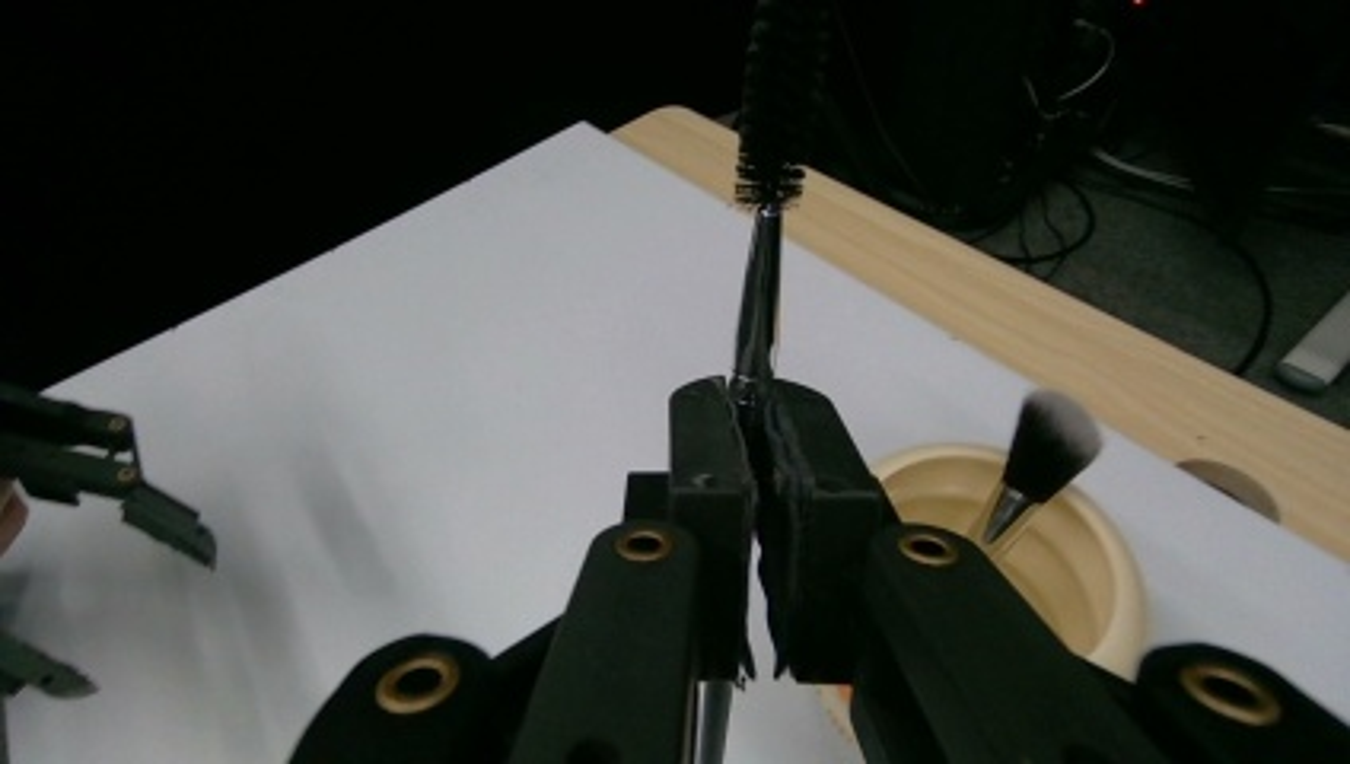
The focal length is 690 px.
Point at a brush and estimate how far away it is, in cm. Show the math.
Pixel: (1055, 437)
Endpoints: (987, 502), (1082, 407)
Span in the image = √((1082 - 987)² + (502 - 407)²) = 134 px
Real span ≈ 4.3 cm
Distance from the camera = focal length · real span / span in the image = 690 · 4.3 / 134 = 22.1 cm
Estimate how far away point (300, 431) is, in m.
0.430
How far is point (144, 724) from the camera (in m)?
0.322
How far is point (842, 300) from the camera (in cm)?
43.6
